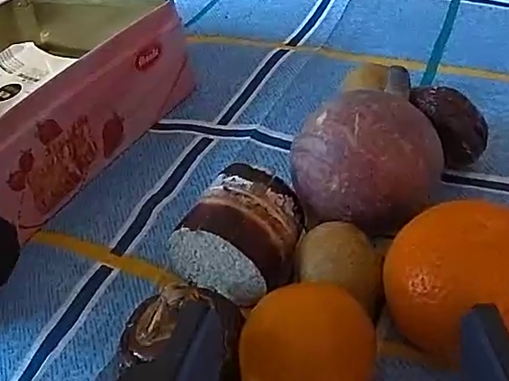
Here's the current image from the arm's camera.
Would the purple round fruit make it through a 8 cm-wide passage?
yes

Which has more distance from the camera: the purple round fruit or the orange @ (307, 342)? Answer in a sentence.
My answer is the purple round fruit.

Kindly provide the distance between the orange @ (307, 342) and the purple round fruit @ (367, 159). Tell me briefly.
About 5.6 cm, straight-line.

